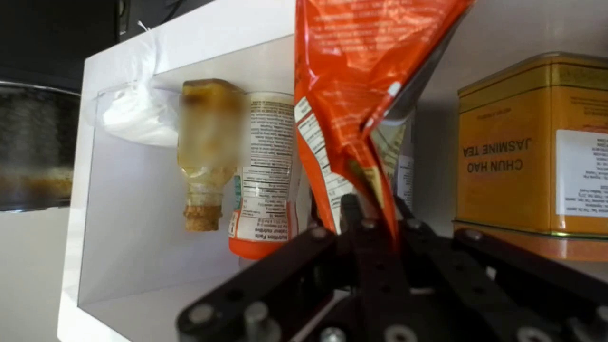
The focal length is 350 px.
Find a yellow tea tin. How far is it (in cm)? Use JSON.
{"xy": [503, 180], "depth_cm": 21.0}
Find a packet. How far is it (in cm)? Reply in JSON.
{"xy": [351, 85], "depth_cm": 13.0}
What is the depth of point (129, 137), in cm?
32.9
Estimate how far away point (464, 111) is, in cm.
25.0
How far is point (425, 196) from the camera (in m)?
0.32
